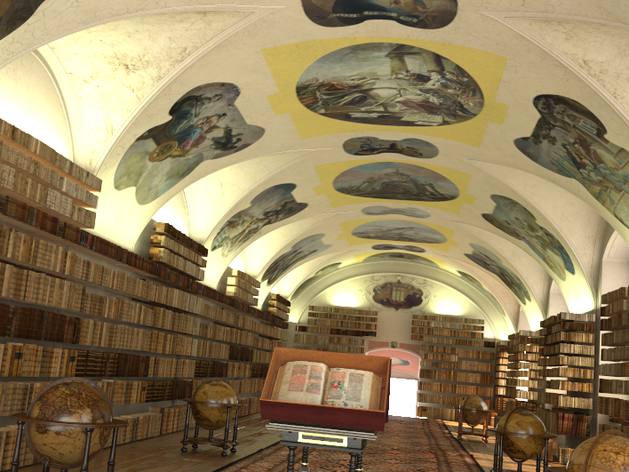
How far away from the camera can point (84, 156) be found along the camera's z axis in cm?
1460

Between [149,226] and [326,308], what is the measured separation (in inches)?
799

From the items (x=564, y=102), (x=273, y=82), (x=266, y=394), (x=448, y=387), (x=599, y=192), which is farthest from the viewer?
(x=448, y=387)

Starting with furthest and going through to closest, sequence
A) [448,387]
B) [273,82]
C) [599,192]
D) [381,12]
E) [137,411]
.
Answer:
[448,387] → [137,411] → [599,192] → [273,82] → [381,12]

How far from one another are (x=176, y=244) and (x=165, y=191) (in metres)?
1.82

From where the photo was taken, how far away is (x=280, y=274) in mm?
32930

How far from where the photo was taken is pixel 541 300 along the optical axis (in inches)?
1128

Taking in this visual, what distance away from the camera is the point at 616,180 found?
15200mm

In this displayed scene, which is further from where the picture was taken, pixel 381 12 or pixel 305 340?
pixel 305 340

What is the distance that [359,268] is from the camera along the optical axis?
129 ft

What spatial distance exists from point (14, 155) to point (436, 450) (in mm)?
13316

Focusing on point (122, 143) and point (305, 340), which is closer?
point (122, 143)

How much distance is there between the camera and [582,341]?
20.4m

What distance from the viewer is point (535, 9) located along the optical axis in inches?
448

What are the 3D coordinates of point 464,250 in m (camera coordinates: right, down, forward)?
(5.99, 0.57, 31.62)

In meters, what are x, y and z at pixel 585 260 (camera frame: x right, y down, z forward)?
(7.16, 0.66, 20.89)

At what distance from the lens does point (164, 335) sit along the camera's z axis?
18.6 metres

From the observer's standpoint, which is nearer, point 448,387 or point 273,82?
point 273,82

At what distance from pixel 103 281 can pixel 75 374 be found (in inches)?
73.7

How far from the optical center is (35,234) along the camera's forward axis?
13.3 metres

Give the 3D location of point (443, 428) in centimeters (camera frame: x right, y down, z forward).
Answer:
(491, 729, 2996)

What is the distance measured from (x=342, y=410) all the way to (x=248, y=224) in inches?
660

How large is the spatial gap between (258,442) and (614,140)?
399 inches
